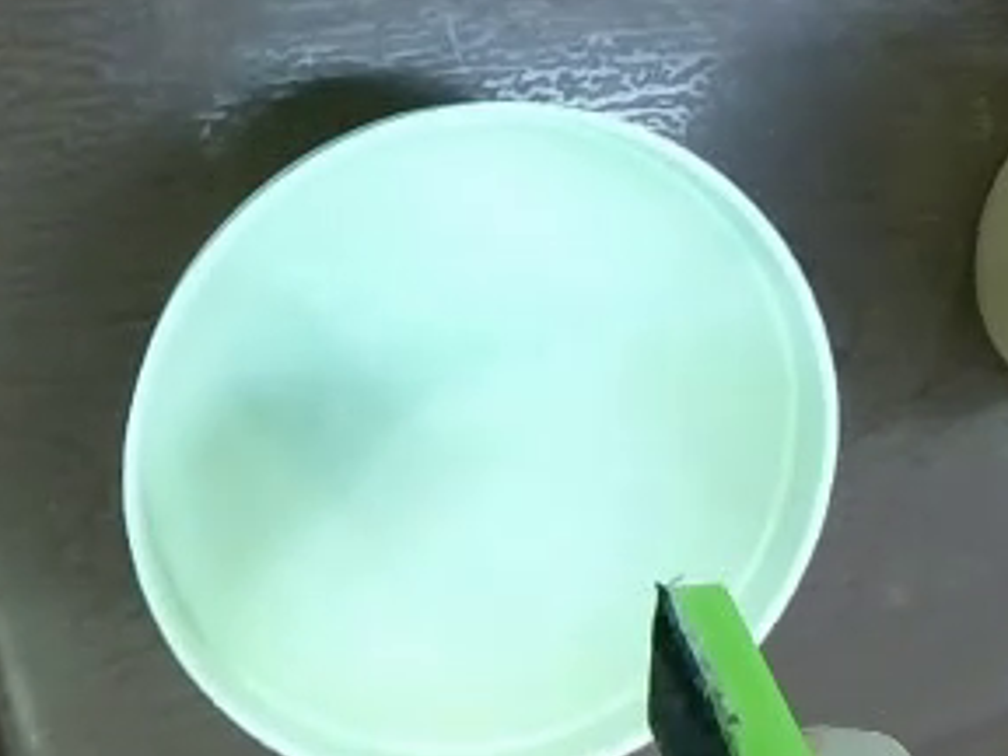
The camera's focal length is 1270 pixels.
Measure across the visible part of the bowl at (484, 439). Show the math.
Real size ~ 11.4 cm
Edge pixels: (200, 691), (747, 205)
Size in the image = sqrt((747 - 200)**2 + (691 - 205)**2) = 732 px
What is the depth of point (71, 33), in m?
0.222
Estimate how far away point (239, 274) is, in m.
0.183
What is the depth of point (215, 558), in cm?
20.8
